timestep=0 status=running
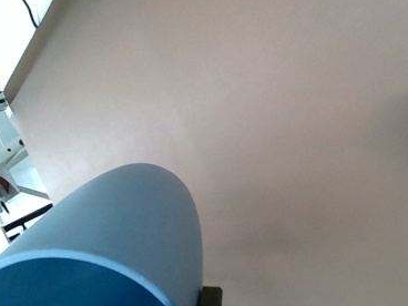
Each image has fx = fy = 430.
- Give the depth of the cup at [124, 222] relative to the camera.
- 14.3 centimeters
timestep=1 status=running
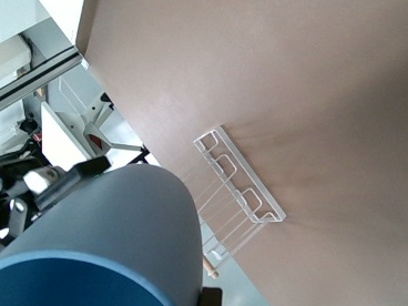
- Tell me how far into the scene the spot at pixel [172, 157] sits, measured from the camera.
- 116.4 centimeters
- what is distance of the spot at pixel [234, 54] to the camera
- 64.9 centimeters
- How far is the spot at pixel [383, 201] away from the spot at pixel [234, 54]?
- 30.4 centimeters
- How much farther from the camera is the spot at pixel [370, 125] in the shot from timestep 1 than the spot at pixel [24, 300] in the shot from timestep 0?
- 34.7 centimeters
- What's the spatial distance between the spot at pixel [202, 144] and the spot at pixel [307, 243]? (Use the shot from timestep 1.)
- 29.9 centimeters
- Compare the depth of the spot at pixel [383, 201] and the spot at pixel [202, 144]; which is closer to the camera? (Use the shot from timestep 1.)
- the spot at pixel [383, 201]
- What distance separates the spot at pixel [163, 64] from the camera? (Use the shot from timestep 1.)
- 85.7 centimeters
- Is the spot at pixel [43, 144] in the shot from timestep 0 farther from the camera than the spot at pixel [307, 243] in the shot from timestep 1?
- yes
